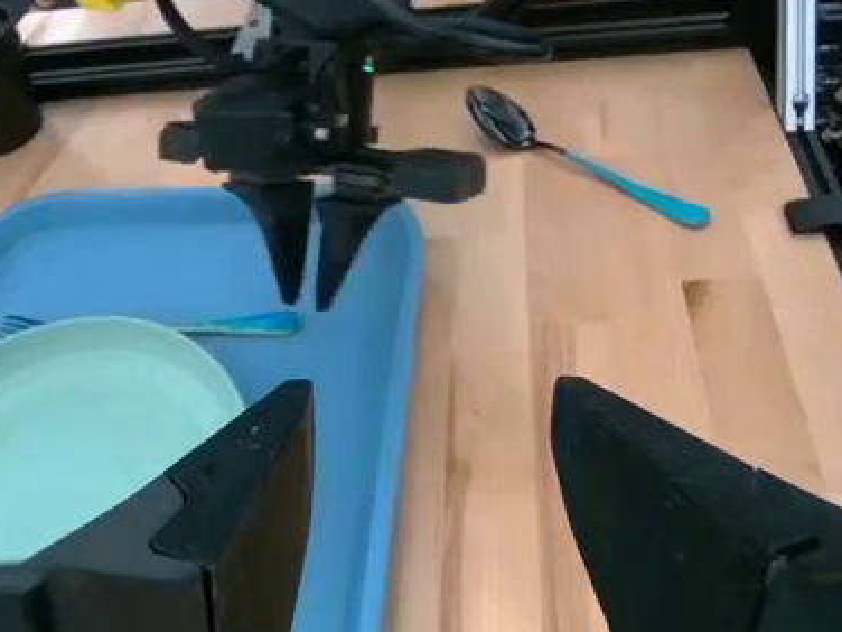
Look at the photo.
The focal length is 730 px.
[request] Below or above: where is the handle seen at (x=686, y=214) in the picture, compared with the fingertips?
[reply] above
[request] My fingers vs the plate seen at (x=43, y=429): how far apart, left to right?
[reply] left 21.0 centimeters
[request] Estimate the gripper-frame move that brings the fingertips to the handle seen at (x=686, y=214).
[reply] right 19.9 centimeters, down 5.9 centimeters, forward 36.8 centimeters
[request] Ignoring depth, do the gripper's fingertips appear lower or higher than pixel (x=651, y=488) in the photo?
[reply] higher
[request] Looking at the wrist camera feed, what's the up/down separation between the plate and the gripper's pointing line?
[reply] down 17.6 centimeters
